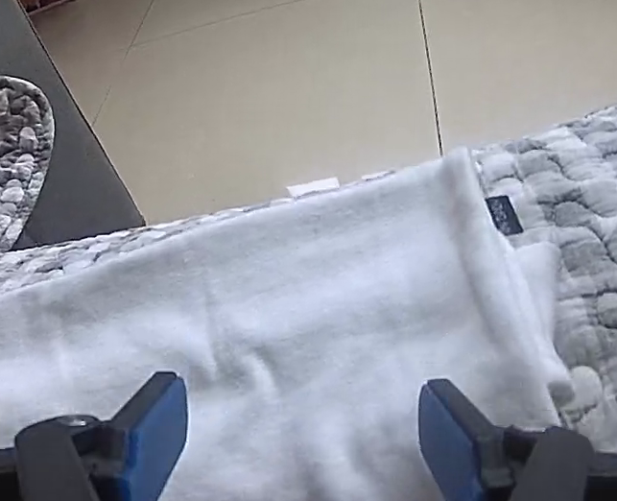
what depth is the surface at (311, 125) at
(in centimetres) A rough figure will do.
104
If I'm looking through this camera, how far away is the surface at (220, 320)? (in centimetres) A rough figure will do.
24
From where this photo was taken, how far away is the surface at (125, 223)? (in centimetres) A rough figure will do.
84
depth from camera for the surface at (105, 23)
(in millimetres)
1550
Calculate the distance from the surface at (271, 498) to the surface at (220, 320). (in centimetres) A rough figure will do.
7
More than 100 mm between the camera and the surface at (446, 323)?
Yes.
